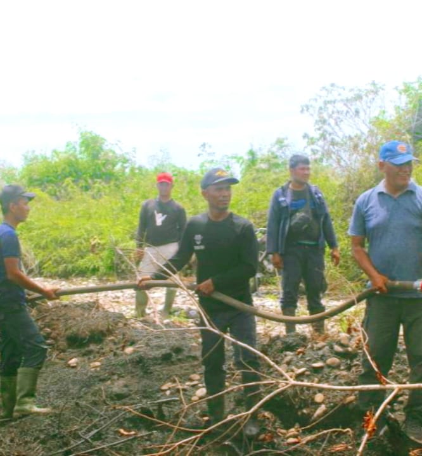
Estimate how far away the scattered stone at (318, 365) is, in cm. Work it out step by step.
Opposite edges: (310, 366), (324, 364)
Physical size: about 11.1 cm
Apparent size = sqrt((324 - 310)^2 + (366 - 364)^2) = 14 px
Focal length: about 750 px
Distance from the camera = focal length * physical size / apparent size = 750 * 11.1 / 14 = 594.6 cm
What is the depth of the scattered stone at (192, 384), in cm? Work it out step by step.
Opposite edges: (184, 384), (198, 383)
Physical size: about 11.3 cm
Apparent size = sqrt((198 - 184)^2 + (384 - 383)^2) = 14 px
Distance from the camera = focal length * physical size / apparent size = 750 * 11.3 / 14 = 605.4 cm
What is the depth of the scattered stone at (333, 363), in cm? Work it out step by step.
Opposite edges: (325, 362), (340, 362)
Physical size: about 11.8 cm
Apparent size = 340 - 325 = 15 px
Distance from the camera = focal length * physical size / apparent size = 750 * 11.8 / 15 = 590.0 cm
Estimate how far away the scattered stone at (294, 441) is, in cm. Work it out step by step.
Opposite edges: (286, 440), (300, 440)
Physical size: about 10.0 cm
Apparent size = 300 - 286 = 14 px
Distance from the camera = focal length * physical size / apparent size = 750 * 10.0 / 14 = 535.7 cm
